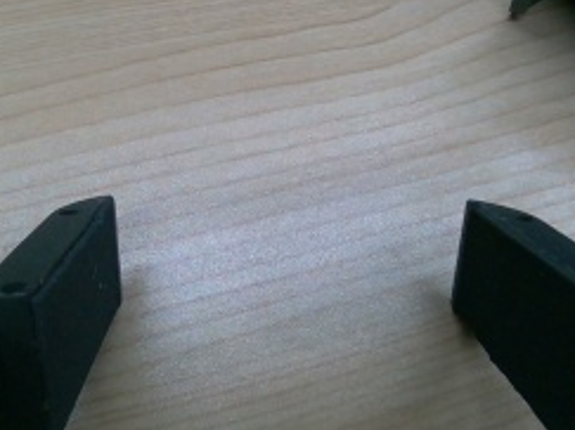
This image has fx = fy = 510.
Looking through the camera, pixel 495,60 is about 145 mm away.
Along the camera's viewing axis, pixel 483,46 is 147 mm out.
The segment joining pixel 528,17 and pixel 15,31 has a length of 147 mm.
A string stretched from pixel 31,161 to pixel 483,46 would measure 124 mm.
The 3D distance between pixel 495,60 and pixel 521,29 comes to 16 mm.
The distance between the camera and pixel 15,31 comes out to 135 mm.
Seen from the camera, pixel 216,74 lies at a depth of 134 mm.
Pixel 31,161 appears at a camera distance of 117 mm.
